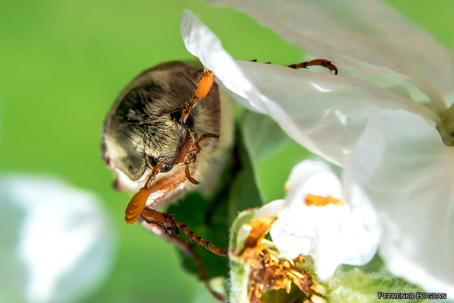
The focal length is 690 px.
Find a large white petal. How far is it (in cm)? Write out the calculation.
Pixel: (297, 95)
Edges: (184, 42), (438, 120)
Apparent size = sqrt((438 - 184)^2 + (120 - 42)^2) = 266 px
Actual size: about 2.3 cm
Distance from the camera = focal length * actual size / apparent size = 690 * 2.3 / 266 = 6.0 cm
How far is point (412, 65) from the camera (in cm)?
7.1
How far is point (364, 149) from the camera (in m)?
0.054
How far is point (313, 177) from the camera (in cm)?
5.9
